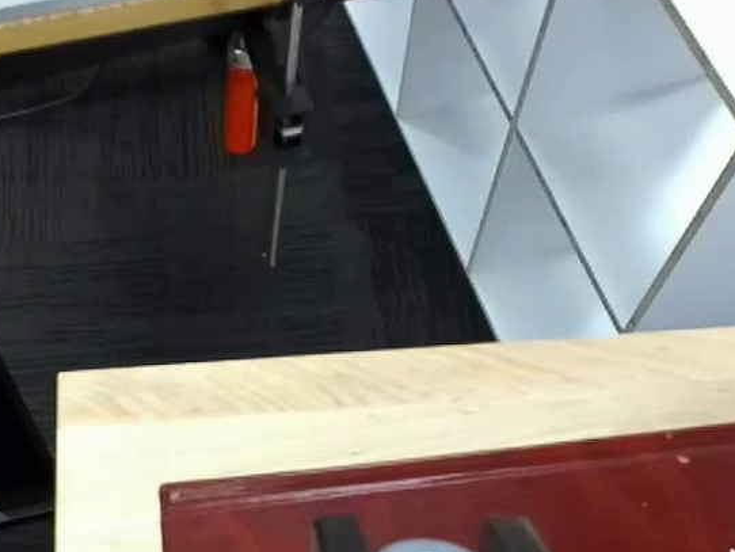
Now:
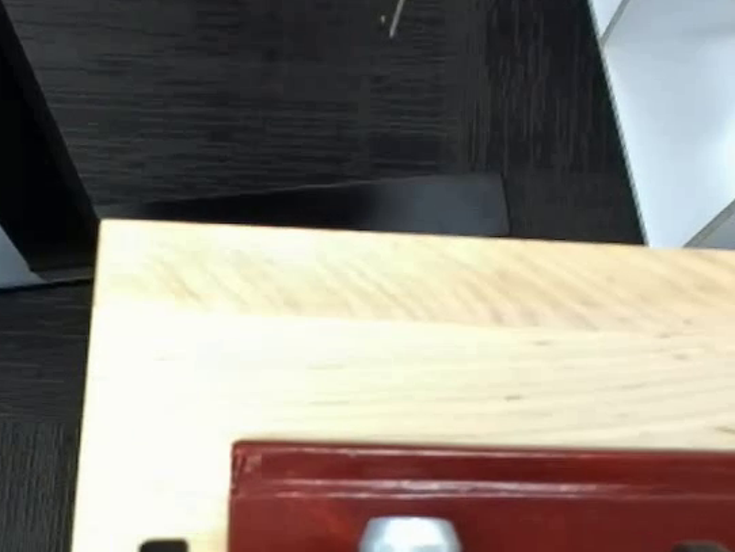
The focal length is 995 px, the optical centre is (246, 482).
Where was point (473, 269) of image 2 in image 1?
[317, 374]
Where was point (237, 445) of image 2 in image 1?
[163, 487]
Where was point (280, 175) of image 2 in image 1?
hidden
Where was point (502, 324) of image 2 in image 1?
[342, 407]
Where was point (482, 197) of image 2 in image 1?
hidden
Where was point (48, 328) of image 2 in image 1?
out of view
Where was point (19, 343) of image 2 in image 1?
out of view
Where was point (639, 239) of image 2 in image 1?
hidden
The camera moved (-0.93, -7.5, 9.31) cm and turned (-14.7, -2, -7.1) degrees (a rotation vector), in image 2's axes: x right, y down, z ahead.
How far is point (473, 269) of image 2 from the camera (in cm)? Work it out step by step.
In image 1: (317, 374)
Lens distortion: small
Corrected for the turn = (317, 374) rotated by (14.7, 2, 7.1) degrees = (388, 115)
Disparity in y = 115 - 269 = -154 px
Pixels from centre = 115 - 482 = -367 px
Depth = (focal length * move down - pixels from centre * move ahead) / disparity = (995 * (-7.5) - (-367) * 9.31) / (-154) = (-7462.5 - (-3416.77)) / (-154) = -4045.73 / (-154) = 26.3 cm
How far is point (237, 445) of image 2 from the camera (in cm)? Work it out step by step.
In image 1: (163, 487)
Lens distortion: small
Corrected for the turn = (163, 487) rotated by (14.7, 2, 7.1) degrees = (212, 219)
Disparity in y = 219 - 445 = -226 px
Pixels from centre = 219 - 482 = -263 px
Depth = (focal length * move down - pixels from centre * move ahead) / disparity = (995 * (-7.5) - (-263) * 9.31) / (-226) = (-7462.5 - (-2448.53)) / (-226) = -5013.97 / (-226) = 22.2 cm
